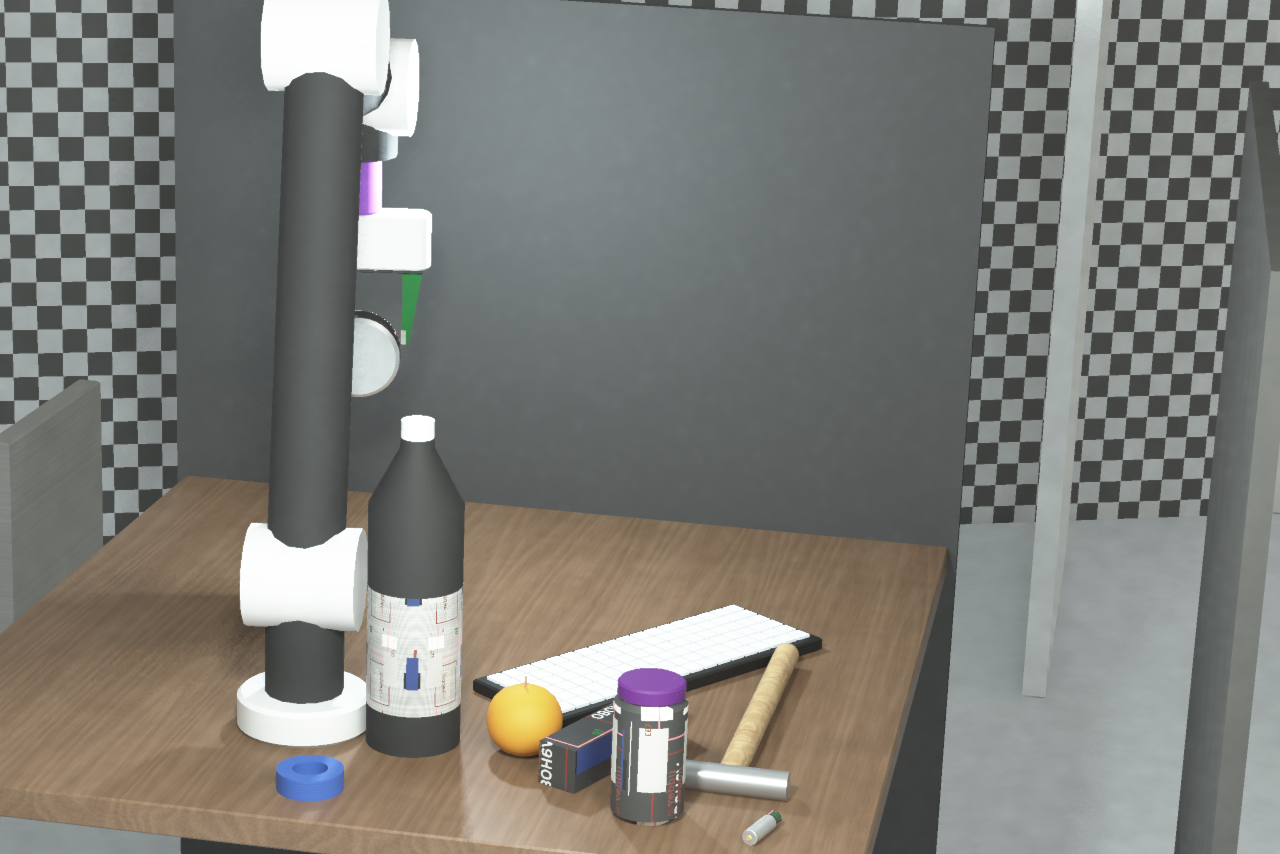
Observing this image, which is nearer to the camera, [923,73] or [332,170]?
[332,170]

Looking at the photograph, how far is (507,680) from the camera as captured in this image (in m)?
2.765

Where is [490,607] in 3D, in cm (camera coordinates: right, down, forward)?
(-15.8, 19.1, 301.1)

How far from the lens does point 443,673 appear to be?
2605 millimetres

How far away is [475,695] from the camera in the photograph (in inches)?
109.05

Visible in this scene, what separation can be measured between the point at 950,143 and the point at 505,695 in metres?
0.896

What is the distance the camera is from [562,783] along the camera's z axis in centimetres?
255.5

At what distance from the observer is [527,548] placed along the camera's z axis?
10.503 feet

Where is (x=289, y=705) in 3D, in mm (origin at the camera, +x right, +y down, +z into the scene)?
(-325, 258, 2635)

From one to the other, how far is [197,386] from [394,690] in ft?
2.904

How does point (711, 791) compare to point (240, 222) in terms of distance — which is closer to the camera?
point (711, 791)

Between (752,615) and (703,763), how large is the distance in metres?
0.425

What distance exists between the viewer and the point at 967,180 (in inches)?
123.71

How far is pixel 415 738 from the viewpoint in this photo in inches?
102.80

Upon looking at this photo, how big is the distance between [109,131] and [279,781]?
7.995 feet

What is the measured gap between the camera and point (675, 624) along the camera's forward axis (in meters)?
2.933

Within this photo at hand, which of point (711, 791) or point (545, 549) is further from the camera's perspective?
point (545, 549)
